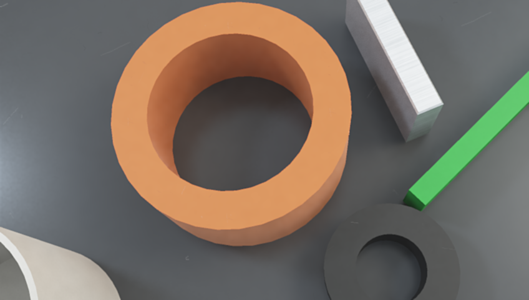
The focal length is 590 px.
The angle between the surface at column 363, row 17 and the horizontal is 89 deg.
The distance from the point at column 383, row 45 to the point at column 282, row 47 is 2 inches.
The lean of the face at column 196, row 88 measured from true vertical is 0 deg.
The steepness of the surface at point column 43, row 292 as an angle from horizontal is 90 deg.
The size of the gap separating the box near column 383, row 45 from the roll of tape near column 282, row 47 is 1 inch.
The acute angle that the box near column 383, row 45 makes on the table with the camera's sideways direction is 68 deg.
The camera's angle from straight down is 18 deg.
